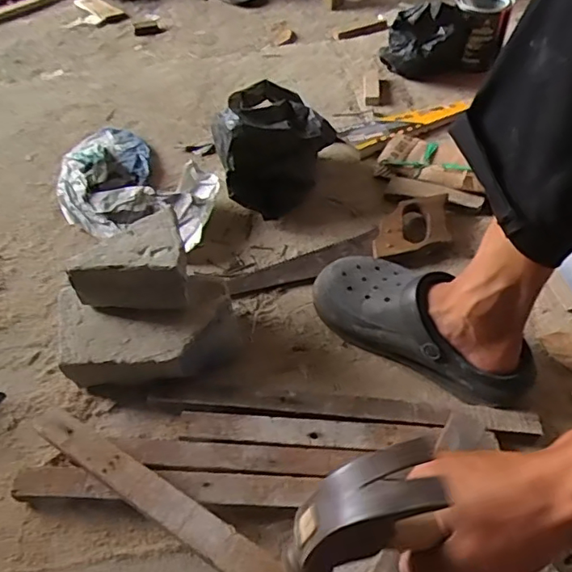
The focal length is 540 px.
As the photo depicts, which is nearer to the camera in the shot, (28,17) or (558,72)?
(558,72)

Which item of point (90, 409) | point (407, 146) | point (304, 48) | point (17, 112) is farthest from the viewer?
point (304, 48)

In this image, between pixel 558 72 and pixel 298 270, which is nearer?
pixel 558 72

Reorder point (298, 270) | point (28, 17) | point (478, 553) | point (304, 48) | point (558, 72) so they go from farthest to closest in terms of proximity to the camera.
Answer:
1. point (28, 17)
2. point (304, 48)
3. point (298, 270)
4. point (558, 72)
5. point (478, 553)

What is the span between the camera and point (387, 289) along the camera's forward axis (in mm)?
651

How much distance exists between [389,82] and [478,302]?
2.187ft

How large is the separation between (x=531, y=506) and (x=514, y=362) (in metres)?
0.310

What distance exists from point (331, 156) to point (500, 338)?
47.4 centimetres

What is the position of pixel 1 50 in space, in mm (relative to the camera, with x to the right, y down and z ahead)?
(-686, -568, 1313)

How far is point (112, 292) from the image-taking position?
619 mm

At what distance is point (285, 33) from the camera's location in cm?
131.5

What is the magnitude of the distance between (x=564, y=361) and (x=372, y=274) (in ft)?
0.817

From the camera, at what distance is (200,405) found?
613 mm

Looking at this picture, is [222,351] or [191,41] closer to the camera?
[222,351]

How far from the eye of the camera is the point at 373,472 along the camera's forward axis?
0.928 ft

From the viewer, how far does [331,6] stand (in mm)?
1409

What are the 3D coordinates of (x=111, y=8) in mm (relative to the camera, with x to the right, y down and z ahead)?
(-442, -704, 1382)

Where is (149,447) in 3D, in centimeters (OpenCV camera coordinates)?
(-14.6, 17.3, 58.3)

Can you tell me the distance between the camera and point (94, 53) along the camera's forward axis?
125.9 cm

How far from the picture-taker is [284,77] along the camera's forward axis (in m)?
1.108

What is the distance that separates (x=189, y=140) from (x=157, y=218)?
0.380 metres

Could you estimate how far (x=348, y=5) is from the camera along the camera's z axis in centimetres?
142.5

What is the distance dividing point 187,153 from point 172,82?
0.257m
